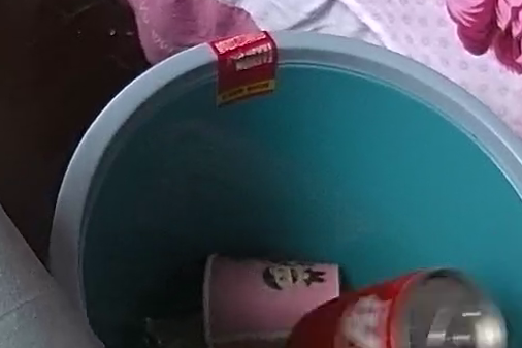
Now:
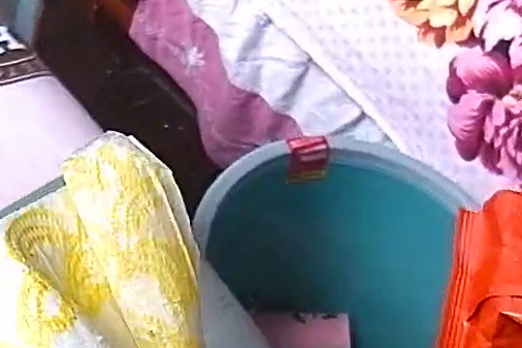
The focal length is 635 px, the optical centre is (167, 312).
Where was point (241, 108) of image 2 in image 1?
[182, 4]
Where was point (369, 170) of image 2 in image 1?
[337, 75]
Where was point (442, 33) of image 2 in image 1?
out of view
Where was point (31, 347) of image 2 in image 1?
moved
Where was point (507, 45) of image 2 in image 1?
out of view
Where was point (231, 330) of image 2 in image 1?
out of view
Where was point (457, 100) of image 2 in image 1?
out of view
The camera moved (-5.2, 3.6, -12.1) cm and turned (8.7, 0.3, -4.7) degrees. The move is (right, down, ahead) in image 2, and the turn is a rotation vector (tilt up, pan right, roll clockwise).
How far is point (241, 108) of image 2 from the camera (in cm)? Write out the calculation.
Same point in image 1: (182, 4)
Lens distortion: too large to triangulate
Depth by eye: about 65.1 cm
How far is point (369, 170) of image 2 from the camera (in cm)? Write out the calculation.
Same point in image 1: (337, 75)
Lens distortion: too large to triangulate
Depth by eye: about 41.5 cm
